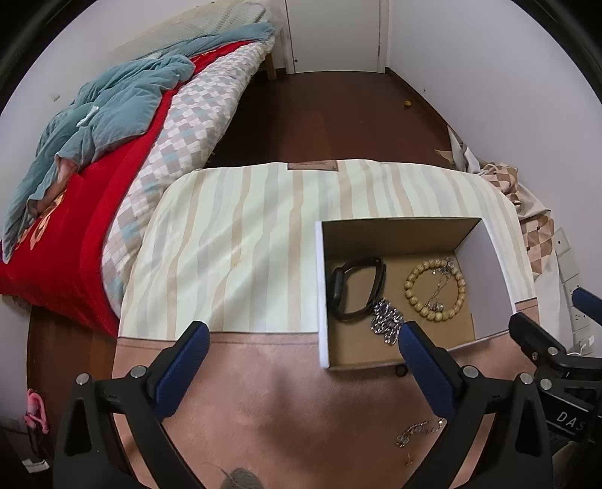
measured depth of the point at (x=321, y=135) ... 108.2 cm
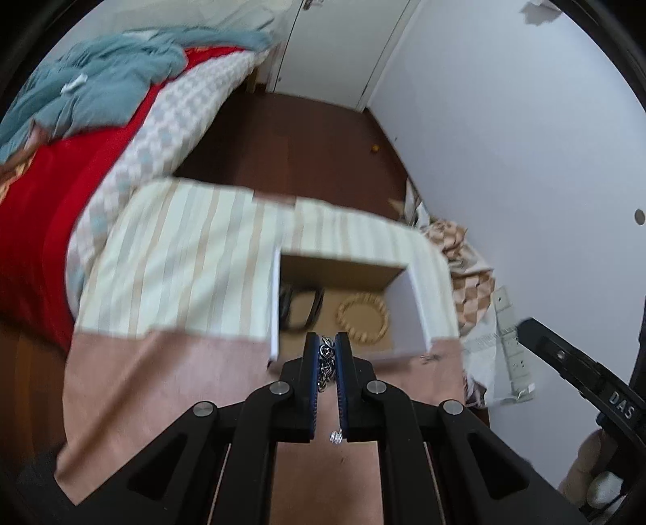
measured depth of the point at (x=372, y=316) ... 34.4 cm
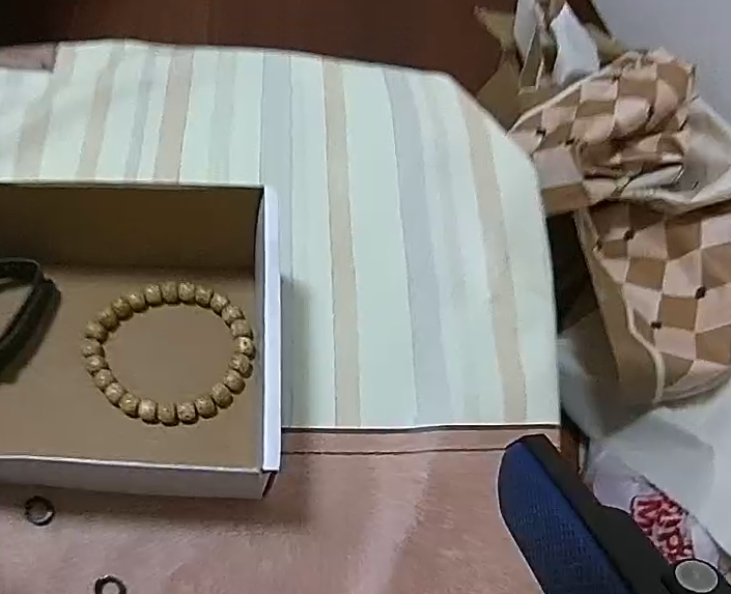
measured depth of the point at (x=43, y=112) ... 33.4 cm
